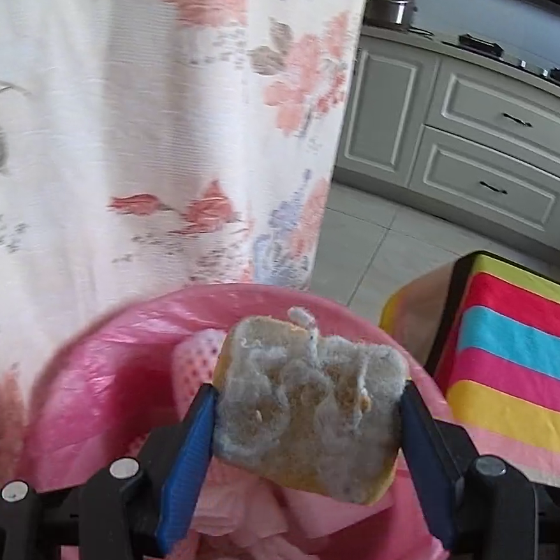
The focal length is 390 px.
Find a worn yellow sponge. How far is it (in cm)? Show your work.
Pixel: (308, 406)
Endpoints: (288, 487), (326, 336)
Size in the image = √((326 - 288)² + (487 - 336)²) = 156 px
True size ≈ 4.7 cm
Distance = focal length · true size / size in the image = 390 · 4.7 / 156 = 11.8 cm
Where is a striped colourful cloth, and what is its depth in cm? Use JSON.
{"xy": [527, 372], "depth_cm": 34.3}
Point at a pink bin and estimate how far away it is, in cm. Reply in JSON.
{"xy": [106, 389], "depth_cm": 23.4}
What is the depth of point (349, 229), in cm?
161.1
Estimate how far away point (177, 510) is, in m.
0.071
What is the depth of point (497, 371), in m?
0.341
